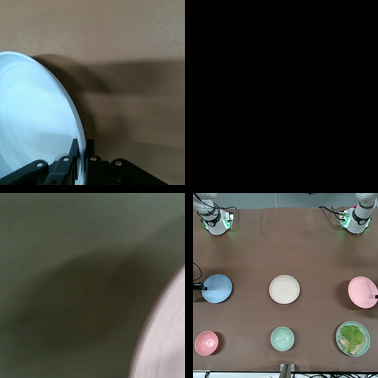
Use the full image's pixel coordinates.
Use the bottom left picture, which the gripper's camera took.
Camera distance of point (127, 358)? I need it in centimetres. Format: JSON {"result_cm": 23.9}
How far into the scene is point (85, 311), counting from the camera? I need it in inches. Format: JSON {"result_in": 8.7}
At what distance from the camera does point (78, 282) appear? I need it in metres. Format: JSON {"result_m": 0.216}
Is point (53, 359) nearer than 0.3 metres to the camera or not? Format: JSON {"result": true}
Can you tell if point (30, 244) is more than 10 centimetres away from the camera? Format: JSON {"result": true}
